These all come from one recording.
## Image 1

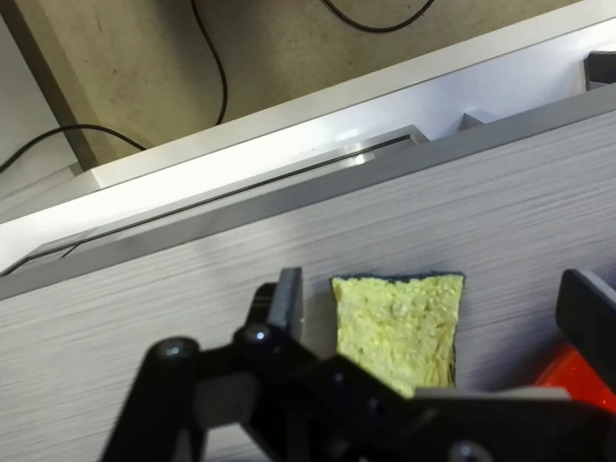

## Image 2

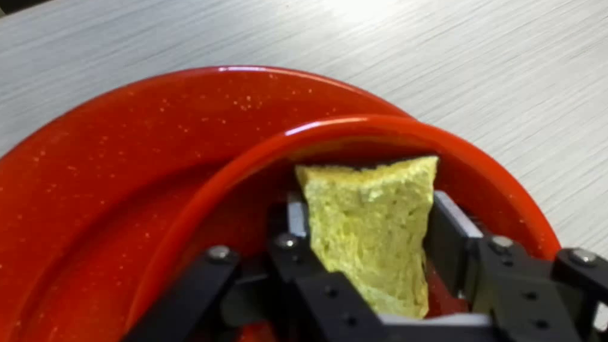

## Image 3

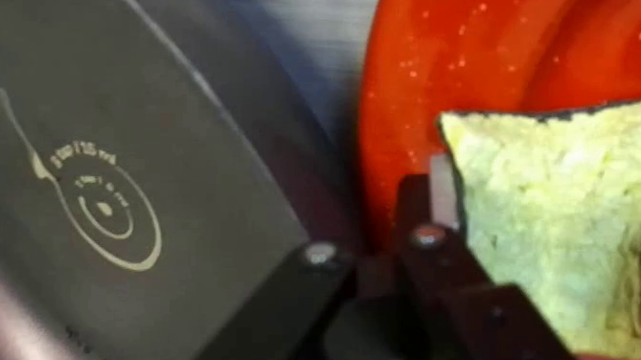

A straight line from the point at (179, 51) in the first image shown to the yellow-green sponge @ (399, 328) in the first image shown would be 1.001 m long.
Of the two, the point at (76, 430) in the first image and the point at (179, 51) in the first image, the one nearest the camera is the point at (76, 430) in the first image.
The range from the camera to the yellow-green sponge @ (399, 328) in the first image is 0.183 m.
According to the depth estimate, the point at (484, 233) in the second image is 0.141 m from the camera.
